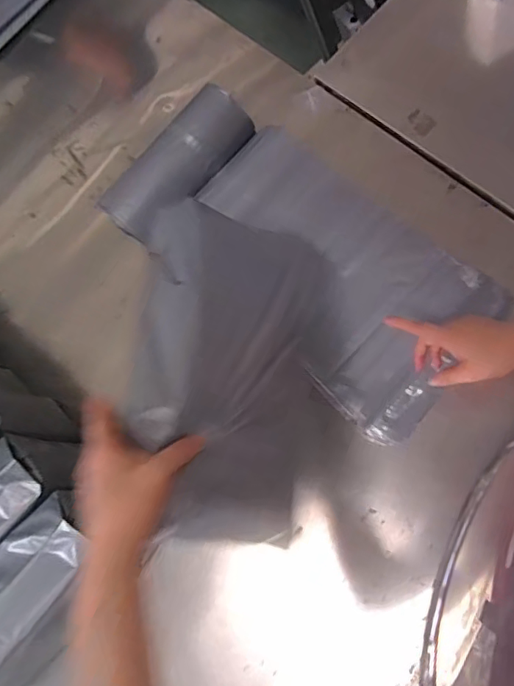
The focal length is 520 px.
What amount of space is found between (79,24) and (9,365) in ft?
2.149

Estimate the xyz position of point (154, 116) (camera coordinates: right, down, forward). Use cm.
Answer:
(-16.7, -41.8, 95.3)

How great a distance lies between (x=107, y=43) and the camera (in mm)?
1037

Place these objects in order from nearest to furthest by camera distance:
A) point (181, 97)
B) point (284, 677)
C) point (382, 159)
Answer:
1. point (284, 677)
2. point (382, 159)
3. point (181, 97)

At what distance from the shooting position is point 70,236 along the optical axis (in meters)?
0.932

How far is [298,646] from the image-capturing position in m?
0.703

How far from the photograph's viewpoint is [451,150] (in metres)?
0.750

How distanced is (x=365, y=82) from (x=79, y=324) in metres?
0.613

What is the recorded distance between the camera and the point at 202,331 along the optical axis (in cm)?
53.6

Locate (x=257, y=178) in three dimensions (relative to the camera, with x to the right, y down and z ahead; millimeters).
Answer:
(14, -268, 812)

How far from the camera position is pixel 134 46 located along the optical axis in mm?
1022

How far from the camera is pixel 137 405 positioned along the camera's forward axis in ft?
1.550

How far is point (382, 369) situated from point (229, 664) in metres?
0.423

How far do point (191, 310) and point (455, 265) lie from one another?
1.336 feet

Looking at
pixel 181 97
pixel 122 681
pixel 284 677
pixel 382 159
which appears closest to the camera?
pixel 122 681

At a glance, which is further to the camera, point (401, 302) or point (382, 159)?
point (382, 159)

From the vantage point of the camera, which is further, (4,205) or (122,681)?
(4,205)

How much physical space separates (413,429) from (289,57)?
6.095ft

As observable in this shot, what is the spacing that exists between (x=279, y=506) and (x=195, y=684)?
1.182 ft

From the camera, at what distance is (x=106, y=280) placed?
91.0cm

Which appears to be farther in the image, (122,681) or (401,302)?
(401,302)

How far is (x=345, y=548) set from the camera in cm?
68.7

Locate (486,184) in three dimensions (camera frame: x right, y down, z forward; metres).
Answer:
(0.361, -0.250, 0.725)
